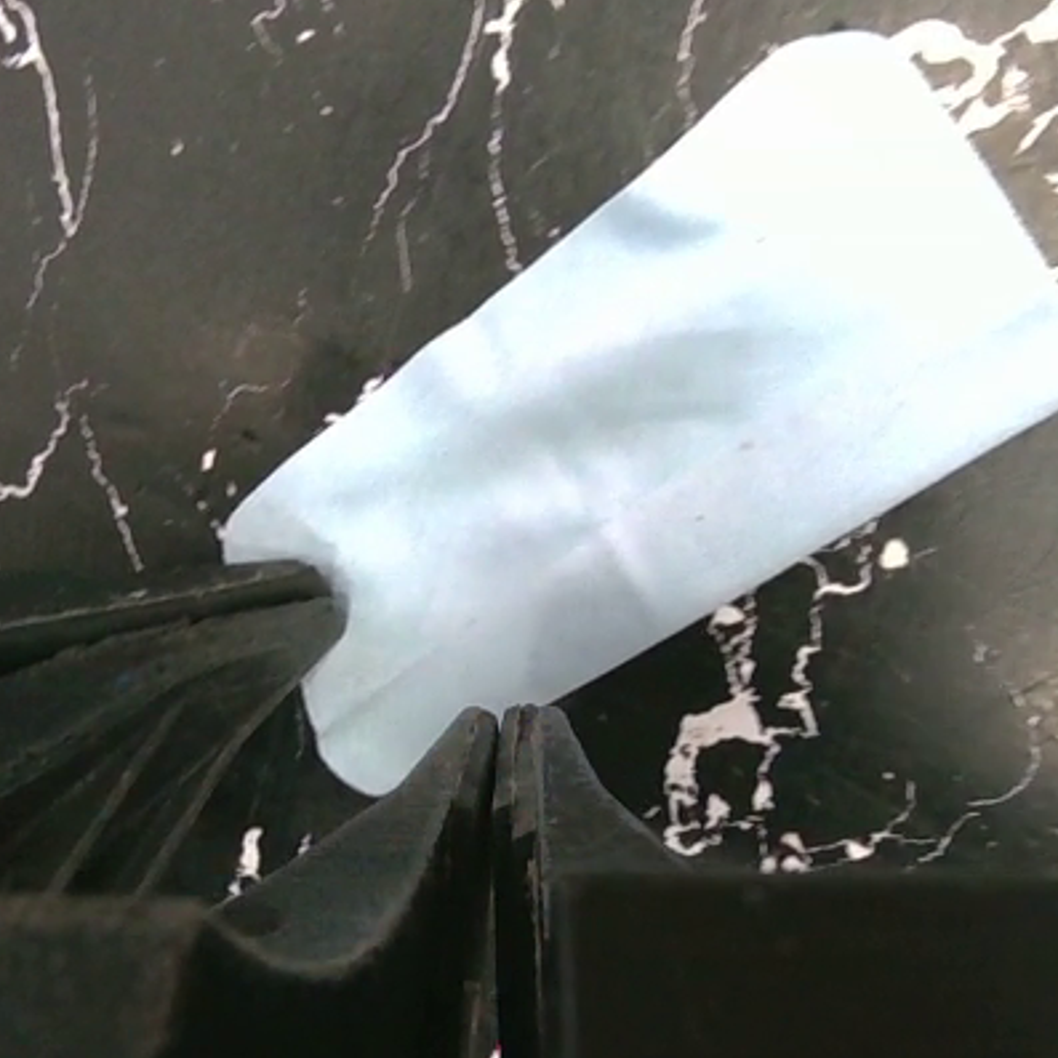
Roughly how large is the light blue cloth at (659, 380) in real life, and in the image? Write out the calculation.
Physical size ≈ 12.2 cm
Edges: (328, 573), (994, 186)
Size in the image = √((994 - 328)² + (573 - 186)²) = 770 px
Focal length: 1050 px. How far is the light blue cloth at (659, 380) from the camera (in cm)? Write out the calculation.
Depth = focal length · physical size / size in the image = 1050 · 12.2 / 770 = 16.6 cm
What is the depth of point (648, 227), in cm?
15.8
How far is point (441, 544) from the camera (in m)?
0.182
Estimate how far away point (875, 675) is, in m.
0.169
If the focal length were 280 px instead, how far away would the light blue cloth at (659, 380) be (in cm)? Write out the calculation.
Depth = focal length · physical size / size in the image = 280 · 12.2 / 770 = 4.4 cm
